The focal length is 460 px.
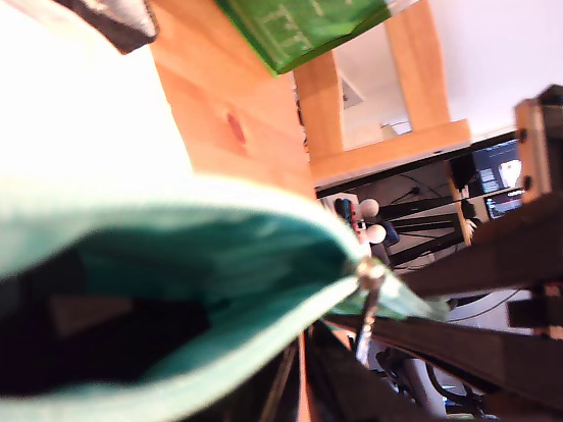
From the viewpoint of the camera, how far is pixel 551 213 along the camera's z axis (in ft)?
0.504

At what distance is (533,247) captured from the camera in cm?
15.3

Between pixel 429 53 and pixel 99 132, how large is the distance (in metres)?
0.479

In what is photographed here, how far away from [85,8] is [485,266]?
0.225 meters

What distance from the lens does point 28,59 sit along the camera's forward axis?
0.210m

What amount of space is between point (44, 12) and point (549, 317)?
24.8 cm

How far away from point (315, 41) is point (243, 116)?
0.120 meters

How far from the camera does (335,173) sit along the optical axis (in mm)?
597

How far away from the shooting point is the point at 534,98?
0.620 feet

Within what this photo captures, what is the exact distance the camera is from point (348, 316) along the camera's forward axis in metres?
0.152

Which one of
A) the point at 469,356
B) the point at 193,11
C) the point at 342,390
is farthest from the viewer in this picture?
the point at 193,11

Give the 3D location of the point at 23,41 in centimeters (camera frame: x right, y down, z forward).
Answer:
(-11.5, -7.6, 21.1)

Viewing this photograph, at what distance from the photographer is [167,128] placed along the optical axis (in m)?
0.292

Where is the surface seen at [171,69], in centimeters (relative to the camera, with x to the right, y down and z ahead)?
(-7.4, -9.5, 31.7)

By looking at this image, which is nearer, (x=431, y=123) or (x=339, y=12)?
(x=339, y=12)

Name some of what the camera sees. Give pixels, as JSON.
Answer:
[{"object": "pouch", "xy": [157, 232]}]

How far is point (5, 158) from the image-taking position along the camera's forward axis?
18.6 cm

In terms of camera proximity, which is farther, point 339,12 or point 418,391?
point 418,391
